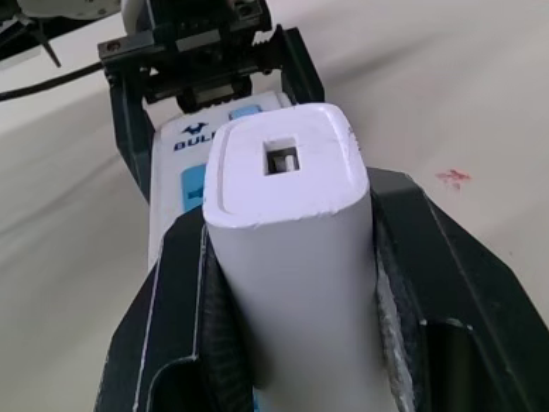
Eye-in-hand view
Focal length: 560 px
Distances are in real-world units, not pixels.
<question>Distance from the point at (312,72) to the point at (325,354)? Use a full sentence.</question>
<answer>Measured point to point, the point at (325,354) and the point at (312,72) are 0.177 meters apart.</answer>
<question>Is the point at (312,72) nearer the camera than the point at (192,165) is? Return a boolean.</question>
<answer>False</answer>
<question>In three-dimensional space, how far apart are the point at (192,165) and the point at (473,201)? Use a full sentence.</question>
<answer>A string stretched from the point at (192,165) to the point at (473,201) would measure 0.094 meters.</answer>
